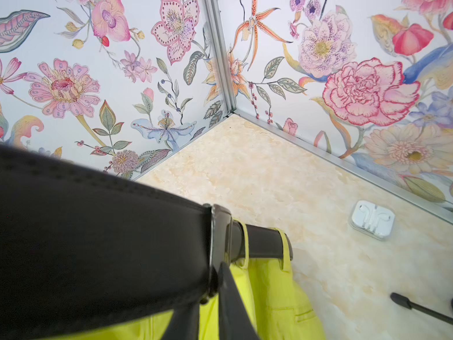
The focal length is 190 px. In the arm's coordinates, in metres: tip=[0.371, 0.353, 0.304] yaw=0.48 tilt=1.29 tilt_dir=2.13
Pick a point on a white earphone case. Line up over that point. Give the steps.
White earphone case: at (373, 219)
Going straight down, the gripper lands at: (210, 277)
Offset right in the image ≈ 0.237 m
Offset up in the image ≈ 0.164 m
Image right, in the arm's axes = (cos(yaw), sin(yaw)) = (cos(0.48), sin(0.48)) = (0.887, 0.462)
Image up, in the arm's axes = (-sin(yaw), cos(yaw)) = (-0.462, 0.887)
Move = offset right · image right + offset up · image up = 0.237 · (0.887, 0.462) + 0.164 · (-0.462, 0.887) = (0.134, 0.255) m
Goal = tip + move = (0.371, 0.353) + (0.134, 0.255) = (0.505, 0.608) m
Distance to move = √(0.134² + 0.255²) = 0.288 m
Already lined up (within 0.02 m)? 0.288 ≥ 0.02, so no
